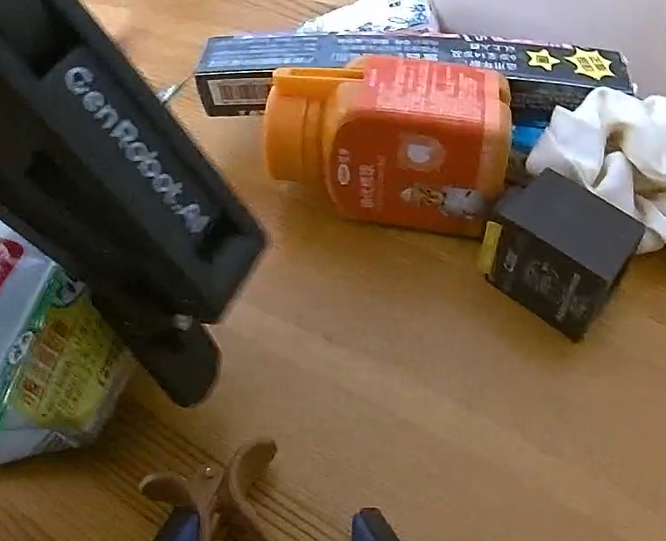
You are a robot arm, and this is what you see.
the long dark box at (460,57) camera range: 0.220 m
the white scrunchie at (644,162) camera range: 0.197 m
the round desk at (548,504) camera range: 0.160 m
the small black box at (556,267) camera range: 0.184 m
